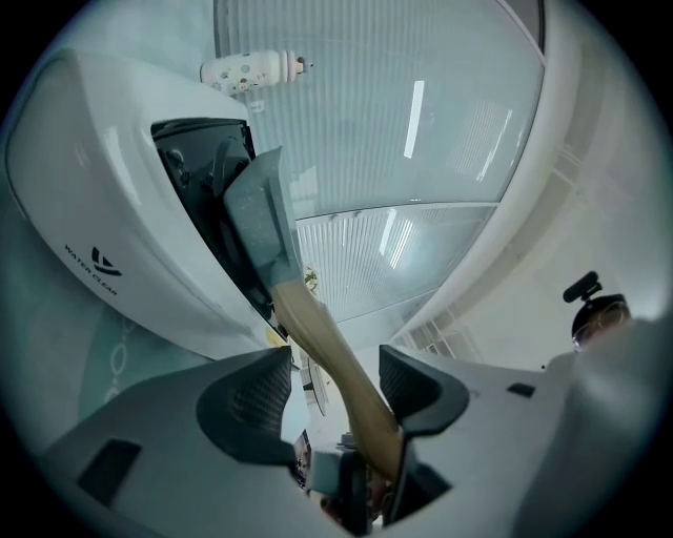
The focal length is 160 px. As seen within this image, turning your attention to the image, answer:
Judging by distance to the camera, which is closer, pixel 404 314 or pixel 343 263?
pixel 343 263

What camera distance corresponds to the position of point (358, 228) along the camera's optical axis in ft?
2.307

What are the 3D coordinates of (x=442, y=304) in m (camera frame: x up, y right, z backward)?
(-0.660, 1.882, -2.518)

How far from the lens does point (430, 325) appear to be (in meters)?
3.309

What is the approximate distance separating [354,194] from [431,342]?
4.044m

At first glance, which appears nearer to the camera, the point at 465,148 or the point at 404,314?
the point at 465,148

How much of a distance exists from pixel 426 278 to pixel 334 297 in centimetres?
95.1

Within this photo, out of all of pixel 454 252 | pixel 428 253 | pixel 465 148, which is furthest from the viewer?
pixel 454 252

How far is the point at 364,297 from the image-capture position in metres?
1.271

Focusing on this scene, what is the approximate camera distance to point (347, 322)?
1587 millimetres

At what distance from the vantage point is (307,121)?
34.9cm

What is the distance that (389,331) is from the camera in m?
2.809

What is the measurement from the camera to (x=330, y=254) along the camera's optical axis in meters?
0.775

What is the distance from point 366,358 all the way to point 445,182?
12.225 feet

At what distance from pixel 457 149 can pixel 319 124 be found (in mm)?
615

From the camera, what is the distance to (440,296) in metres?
2.065

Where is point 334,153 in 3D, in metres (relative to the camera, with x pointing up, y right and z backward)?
(0.362, -0.008, -0.442)

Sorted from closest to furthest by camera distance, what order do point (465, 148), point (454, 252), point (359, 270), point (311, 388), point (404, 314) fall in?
point (465, 148)
point (359, 270)
point (454, 252)
point (311, 388)
point (404, 314)

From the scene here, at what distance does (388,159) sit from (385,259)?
0.579 metres

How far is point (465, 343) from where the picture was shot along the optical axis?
2.504 m

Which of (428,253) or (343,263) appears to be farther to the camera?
(428,253)

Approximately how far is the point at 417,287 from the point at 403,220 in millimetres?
1019

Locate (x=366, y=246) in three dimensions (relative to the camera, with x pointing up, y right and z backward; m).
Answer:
(0.110, 0.151, -0.810)
